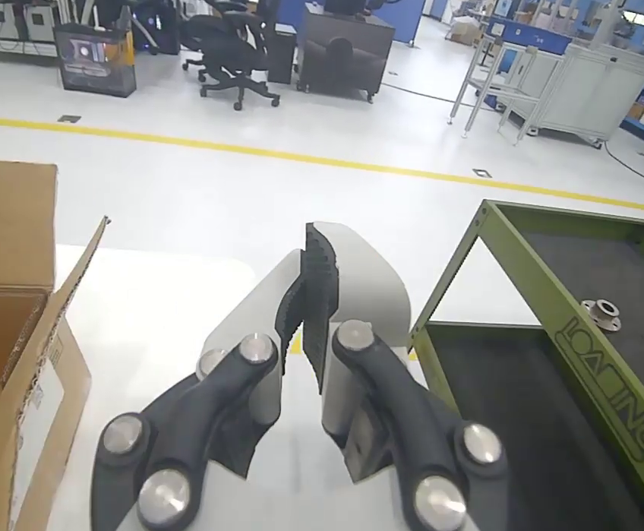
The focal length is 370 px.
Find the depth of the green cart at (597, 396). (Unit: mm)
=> The green cart at (597, 396) sits about 402 mm away.
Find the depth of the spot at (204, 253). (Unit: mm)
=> The spot at (204, 253) sits about 1513 mm away.
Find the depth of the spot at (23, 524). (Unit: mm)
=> The spot at (23, 524) sits about 287 mm away.
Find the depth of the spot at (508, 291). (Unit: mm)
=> The spot at (508, 291) sits about 1687 mm away.
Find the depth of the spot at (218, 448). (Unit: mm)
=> The spot at (218, 448) sits about 72 mm away.
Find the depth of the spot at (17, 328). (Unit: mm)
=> The spot at (17, 328) sits about 354 mm away.
